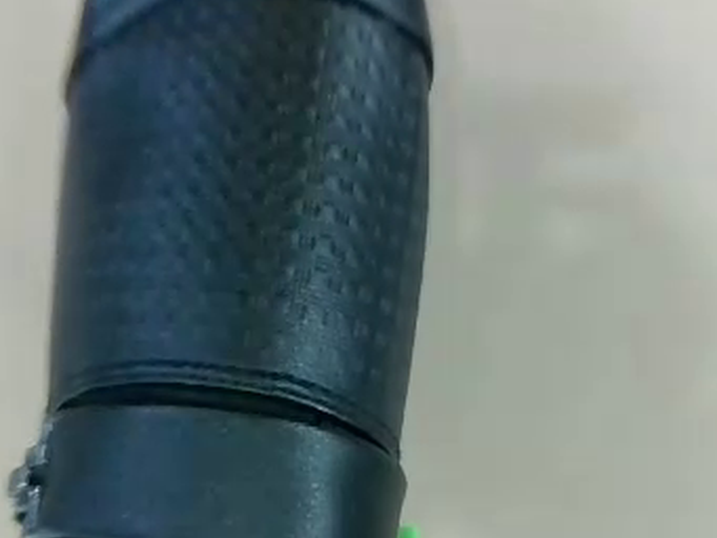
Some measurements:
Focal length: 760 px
How distant is the shoe at pixel [240, 221] from point [537, 104]? A rough figure will do. Spell it out. Answer: One hundred ninety-nine millimetres.
Tell me if point [165, 232] is farther away than point [511, 108]. (Y/N) Answer: N.
Give me the range from the camera to point [537, 104]. A rough figure will do. Spell it out. Answer: Two hundred eighty-five millimetres.
